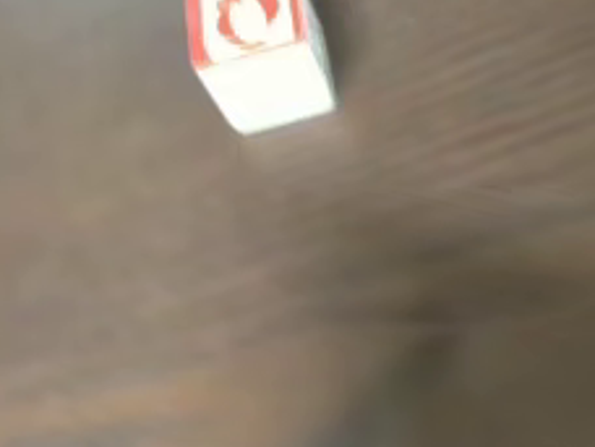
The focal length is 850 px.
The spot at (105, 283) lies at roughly 23.0 centimetres from the camera.
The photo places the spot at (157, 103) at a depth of 25.1 centimetres.
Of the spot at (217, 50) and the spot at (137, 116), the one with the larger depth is the spot at (137, 116).
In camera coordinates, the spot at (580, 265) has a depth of 19.6 centimetres.
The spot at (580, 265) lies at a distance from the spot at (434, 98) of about 6.0 centimetres.
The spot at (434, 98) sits 22.5 centimetres from the camera.
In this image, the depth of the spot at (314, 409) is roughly 20.0 centimetres.
